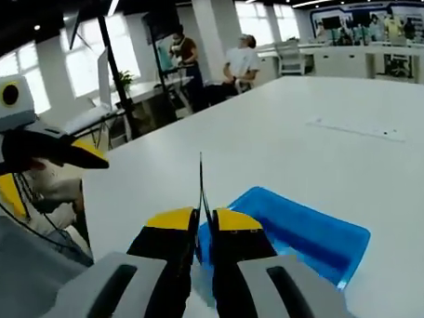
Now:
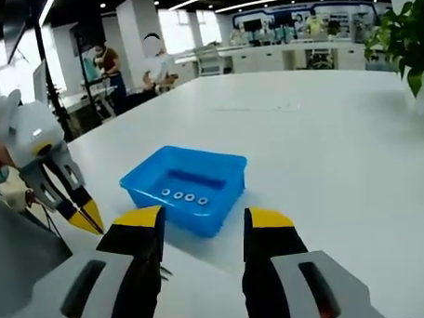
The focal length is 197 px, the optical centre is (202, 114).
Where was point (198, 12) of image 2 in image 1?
[275, 6]
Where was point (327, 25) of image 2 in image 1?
[404, 28]
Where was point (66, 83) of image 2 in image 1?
[140, 69]
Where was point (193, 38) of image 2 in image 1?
[272, 32]
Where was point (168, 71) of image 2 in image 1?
[250, 66]
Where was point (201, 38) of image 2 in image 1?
[279, 33]
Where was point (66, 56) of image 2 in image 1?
[139, 43]
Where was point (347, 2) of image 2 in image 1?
[420, 3]
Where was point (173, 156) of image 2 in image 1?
[263, 201]
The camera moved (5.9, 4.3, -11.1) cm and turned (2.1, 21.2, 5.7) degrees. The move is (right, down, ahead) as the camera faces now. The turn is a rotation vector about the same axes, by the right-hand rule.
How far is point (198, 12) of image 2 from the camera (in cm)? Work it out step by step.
Same point in image 1: (275, 6)
Lens distortion: too large to triangulate
Depth by eye ≈ 549.9 cm
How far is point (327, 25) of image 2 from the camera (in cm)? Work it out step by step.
Same point in image 1: (404, 28)
Lens distortion: too large to triangulate
Depth by eye ≈ 424.8 cm
